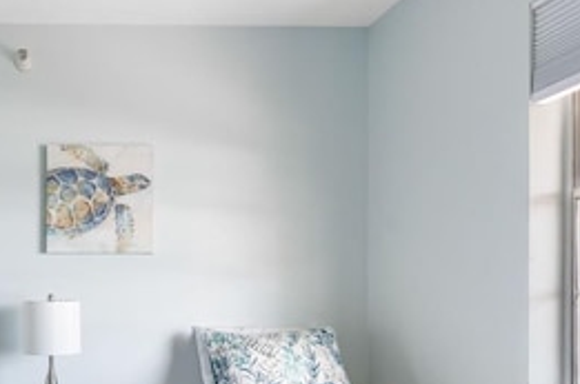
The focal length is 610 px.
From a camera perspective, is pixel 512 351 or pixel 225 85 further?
pixel 225 85

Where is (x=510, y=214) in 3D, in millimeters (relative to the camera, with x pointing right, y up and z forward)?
(718, -92, 2363)

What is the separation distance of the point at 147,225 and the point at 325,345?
3.31ft

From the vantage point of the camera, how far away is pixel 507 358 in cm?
233

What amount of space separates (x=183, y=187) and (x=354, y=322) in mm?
1101

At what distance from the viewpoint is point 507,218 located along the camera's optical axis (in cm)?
238

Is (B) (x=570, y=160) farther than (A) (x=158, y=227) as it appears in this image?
No

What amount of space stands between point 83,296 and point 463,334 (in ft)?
5.41

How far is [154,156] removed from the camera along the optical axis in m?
2.95

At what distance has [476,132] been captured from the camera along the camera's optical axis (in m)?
2.56

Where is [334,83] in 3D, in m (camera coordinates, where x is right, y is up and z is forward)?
(0.18, 0.54, 3.30)

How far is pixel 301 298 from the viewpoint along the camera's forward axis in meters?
3.11

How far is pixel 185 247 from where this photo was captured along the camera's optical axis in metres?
2.95

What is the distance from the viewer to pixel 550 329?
7.43 ft

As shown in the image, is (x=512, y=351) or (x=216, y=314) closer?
(x=512, y=351)

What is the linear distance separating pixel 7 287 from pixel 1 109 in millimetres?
870

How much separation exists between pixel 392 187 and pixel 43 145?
1680 millimetres

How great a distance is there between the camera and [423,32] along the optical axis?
115 inches

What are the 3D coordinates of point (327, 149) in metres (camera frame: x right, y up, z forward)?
(0.15, 0.20, 3.24)

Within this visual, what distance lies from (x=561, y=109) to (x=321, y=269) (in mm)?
1268

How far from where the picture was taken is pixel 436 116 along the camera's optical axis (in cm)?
279
